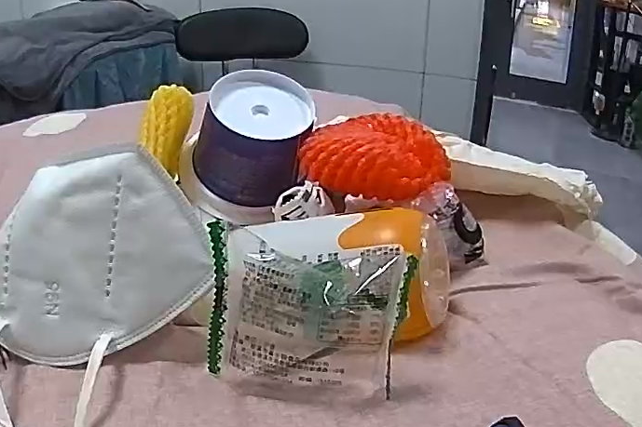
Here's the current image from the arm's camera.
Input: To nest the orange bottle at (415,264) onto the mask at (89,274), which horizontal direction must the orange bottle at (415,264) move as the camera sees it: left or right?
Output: left
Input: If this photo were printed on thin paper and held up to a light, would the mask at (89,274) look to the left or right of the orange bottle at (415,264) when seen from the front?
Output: left
